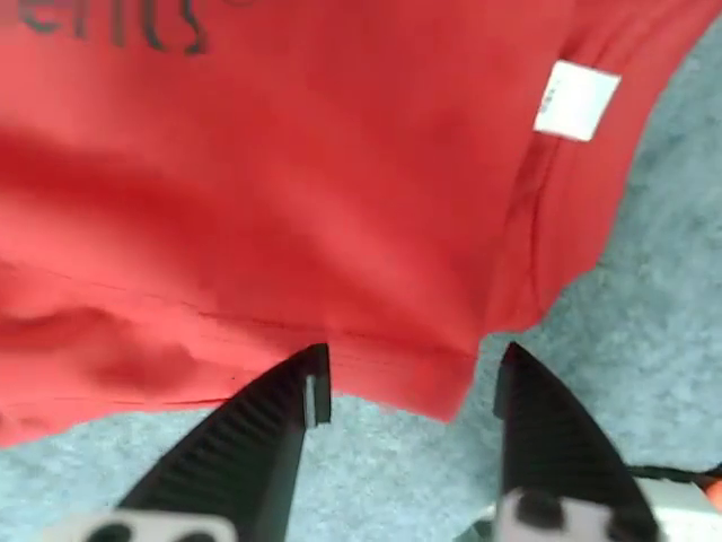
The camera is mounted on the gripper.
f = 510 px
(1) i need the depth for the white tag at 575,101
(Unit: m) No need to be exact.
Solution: 0.12m
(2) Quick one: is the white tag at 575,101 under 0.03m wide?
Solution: yep
